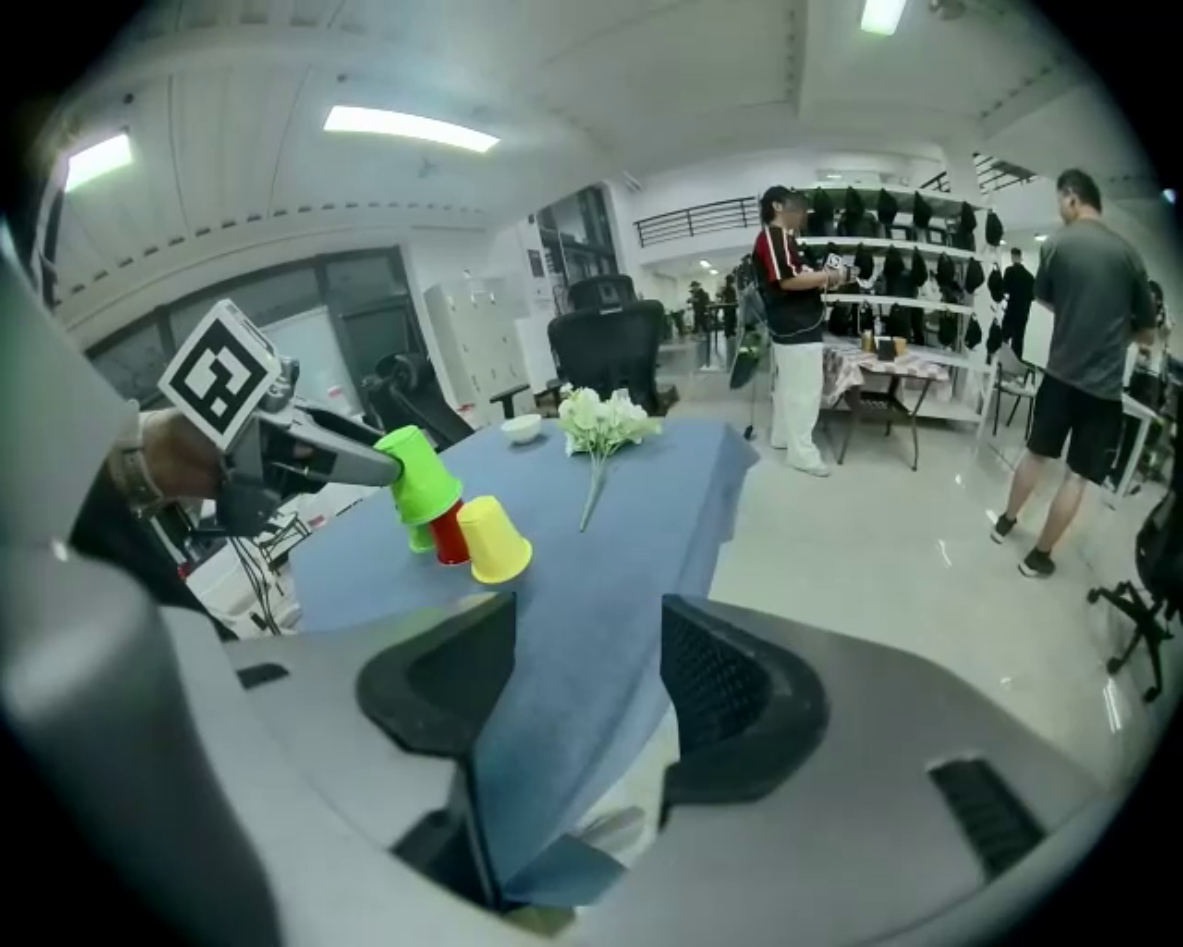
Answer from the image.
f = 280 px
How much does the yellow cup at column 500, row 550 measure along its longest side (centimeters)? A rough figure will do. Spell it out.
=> Ten centimetres
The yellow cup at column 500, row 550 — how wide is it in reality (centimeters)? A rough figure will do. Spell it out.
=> Five centimetres
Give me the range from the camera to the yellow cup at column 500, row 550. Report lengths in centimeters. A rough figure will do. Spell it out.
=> Twenty-eight centimetres
